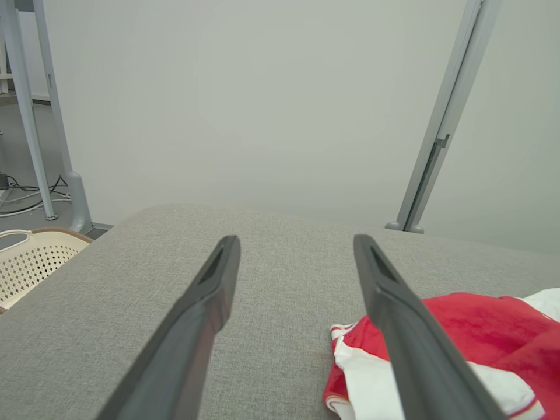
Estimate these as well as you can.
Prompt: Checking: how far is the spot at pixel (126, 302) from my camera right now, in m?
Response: 0.285 metres

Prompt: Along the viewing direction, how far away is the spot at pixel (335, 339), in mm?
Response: 240 millimetres

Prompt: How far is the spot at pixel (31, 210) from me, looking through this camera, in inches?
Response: 46.6 inches

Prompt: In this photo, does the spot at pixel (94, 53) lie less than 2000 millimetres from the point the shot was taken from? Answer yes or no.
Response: yes

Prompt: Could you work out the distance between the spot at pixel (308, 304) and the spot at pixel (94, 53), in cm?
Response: 80.8 centimetres

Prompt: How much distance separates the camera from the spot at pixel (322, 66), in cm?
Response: 66.9 centimetres

